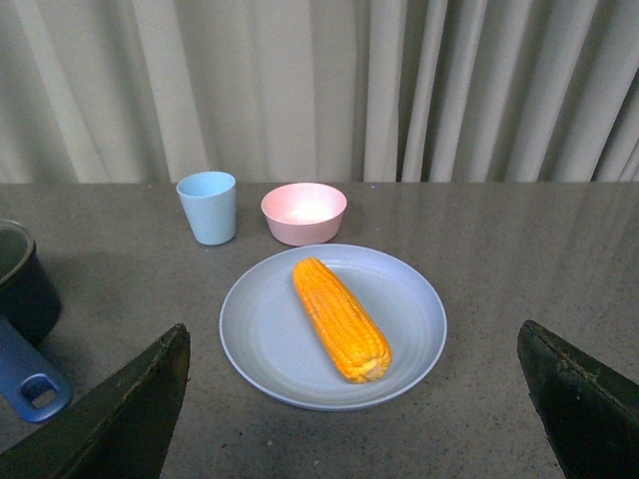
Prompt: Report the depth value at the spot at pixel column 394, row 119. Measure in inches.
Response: 25.6

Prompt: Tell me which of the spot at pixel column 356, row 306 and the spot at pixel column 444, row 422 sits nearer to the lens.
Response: spot at pixel column 444, row 422

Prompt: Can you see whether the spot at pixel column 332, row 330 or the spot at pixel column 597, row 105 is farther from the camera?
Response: spot at pixel column 597, row 105

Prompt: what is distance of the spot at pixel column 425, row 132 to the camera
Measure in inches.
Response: 26.8

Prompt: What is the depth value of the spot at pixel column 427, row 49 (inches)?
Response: 22.9

